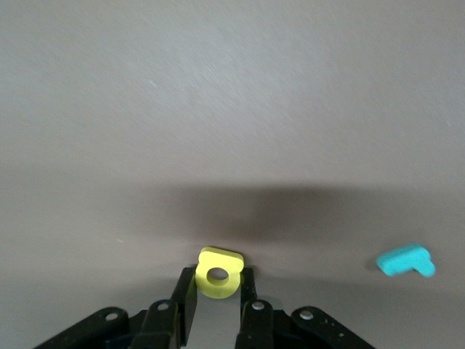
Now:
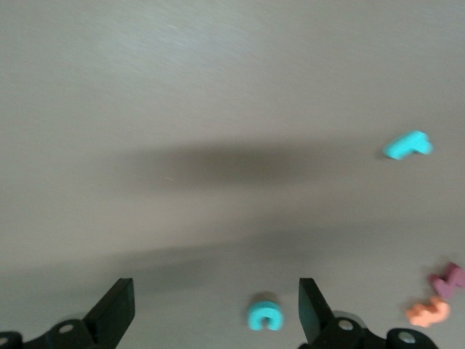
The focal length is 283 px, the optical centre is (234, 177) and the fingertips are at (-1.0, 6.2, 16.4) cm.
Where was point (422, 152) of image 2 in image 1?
[422, 273]
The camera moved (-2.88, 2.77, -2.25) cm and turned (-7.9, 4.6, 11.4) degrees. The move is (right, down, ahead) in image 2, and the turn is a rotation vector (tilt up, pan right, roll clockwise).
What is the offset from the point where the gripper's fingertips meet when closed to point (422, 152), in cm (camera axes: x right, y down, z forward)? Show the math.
Match in image 1: (422, 273)
Lens distortion: small
With the camera's turn undone = (422, 273) rotated by (7.9, -4.6, -11.4) degrees = (397, 194)
Shift in y = 194 - 152 = 42 px
Pixels from centre = 194 - 177 = 17 px
Depth = (focal length × move down - pixels from centre × move ahead) / shift = (283 × 2.77 - 17 × (-2.25)) / 42 = (783.91 - (-38.25)) / 42 = 822.16 / 42 = 19.6 cm
Right of the camera ≈ 13.2 cm
Down from the camera ≈ -1.8 cm
Offset = (right, down, depth) - fingertips = (13.2, -1.8, 19.6) - (-1.0, 6.2, 16.4) = (14.2, -8.0, 3.2) cm
Between the fingers? no
